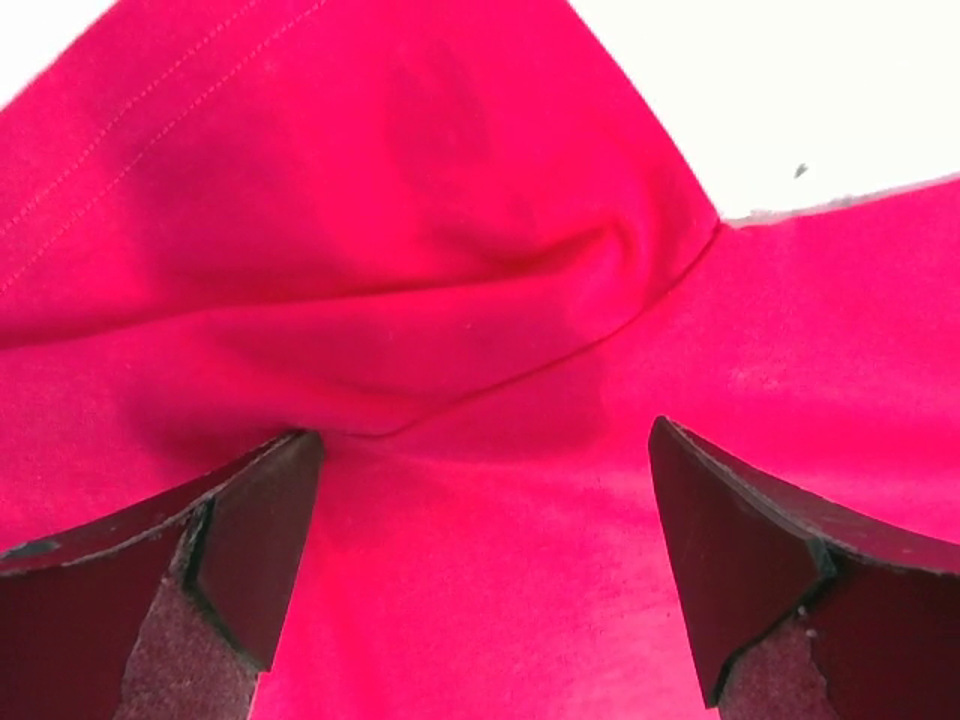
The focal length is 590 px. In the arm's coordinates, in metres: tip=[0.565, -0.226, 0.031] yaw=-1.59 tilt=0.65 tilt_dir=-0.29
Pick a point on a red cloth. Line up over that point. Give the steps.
Red cloth: at (405, 228)
Where the gripper would land: (478, 428)
Error right in the picture: about -0.017 m
Error up in the picture: about 0.052 m
Picture right, in the arm's axes = (cos(yaw), sin(yaw)) = (cos(-1.59), sin(-1.59)) = (-0.019, -1.000)
Picture up, in the arm's axes = (-sin(yaw), cos(yaw)) = (1.000, -0.019)
Move = error right * picture right + error up * picture up = -0.017 * (-0.019, -1.000) + 0.052 * (1.000, -0.019) = (0.052, 0.016) m
Goal = tip + move = (0.565, -0.226) + (0.052, 0.016) = (0.617, -0.210) m
Distance to move = sqrt(0.052^2 + 0.016^2) = 0.054 m
Lined up already (within 0.02 m)? 0.054 >= 0.02, so no
